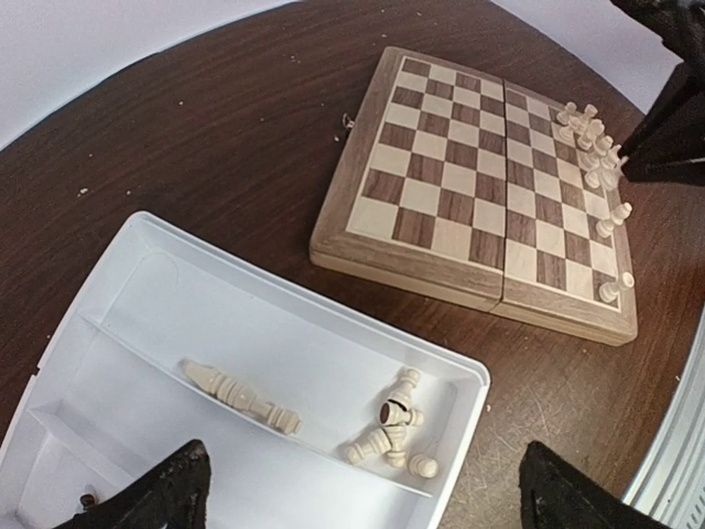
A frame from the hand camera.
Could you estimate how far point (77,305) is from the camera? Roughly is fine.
about 20 cm
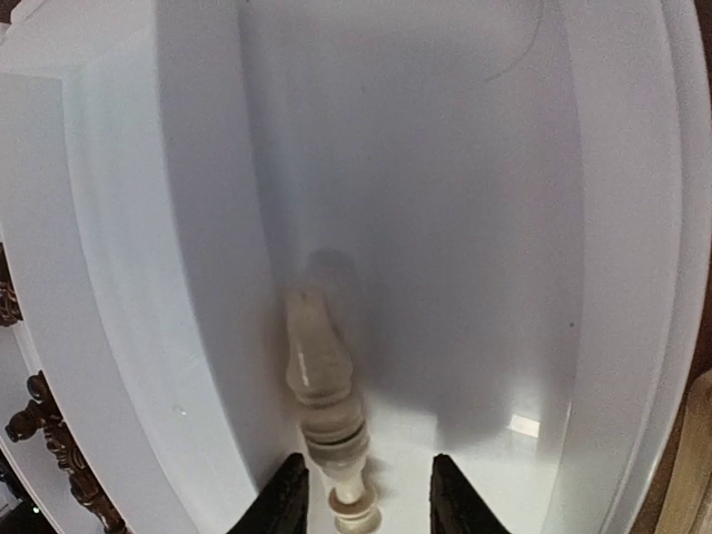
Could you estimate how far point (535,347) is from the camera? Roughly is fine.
about 8 cm
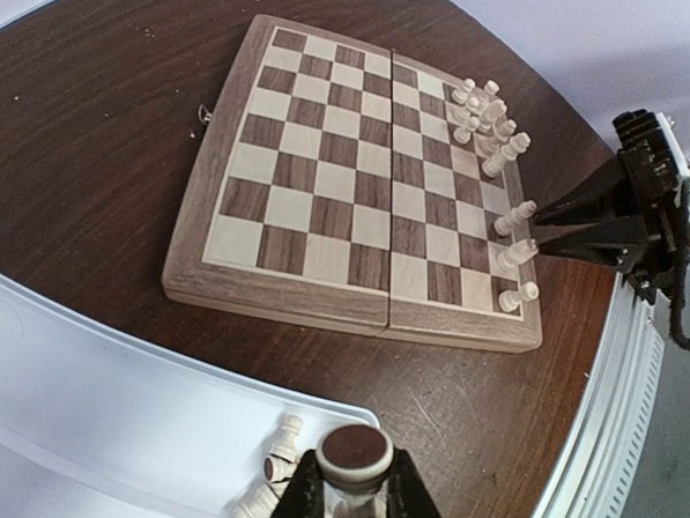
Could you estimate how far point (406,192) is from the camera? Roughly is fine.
about 29 cm
